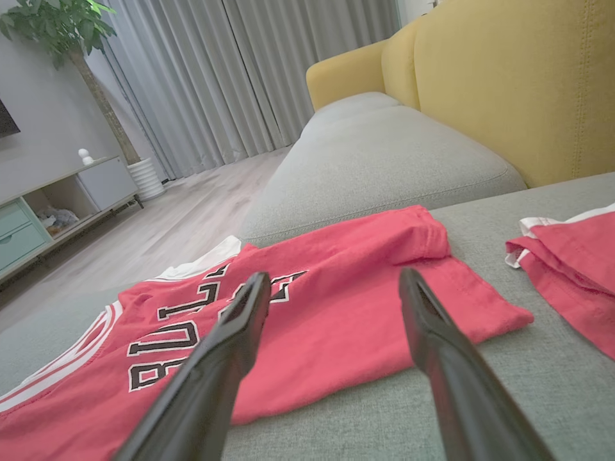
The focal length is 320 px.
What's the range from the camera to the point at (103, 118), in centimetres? 325.1 centimetres
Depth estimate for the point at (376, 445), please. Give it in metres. 0.151 metres
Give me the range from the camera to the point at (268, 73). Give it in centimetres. 344.3 centimetres
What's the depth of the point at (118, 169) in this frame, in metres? 2.813 metres
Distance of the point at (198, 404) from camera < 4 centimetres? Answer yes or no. no
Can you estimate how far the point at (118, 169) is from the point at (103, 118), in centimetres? 81.7 centimetres
